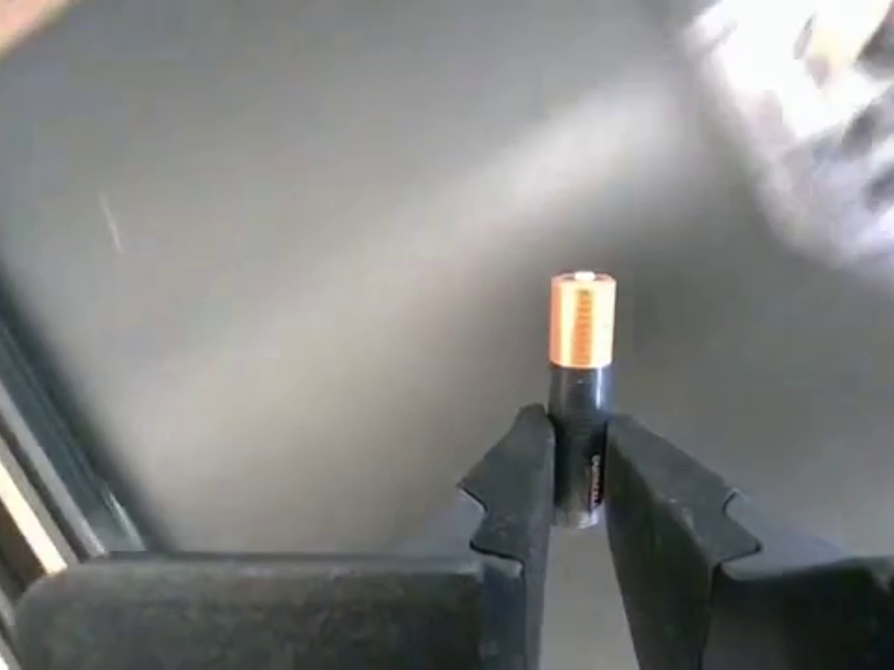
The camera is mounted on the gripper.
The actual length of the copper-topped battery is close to forty-two millimetres.
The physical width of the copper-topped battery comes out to ten millimetres.
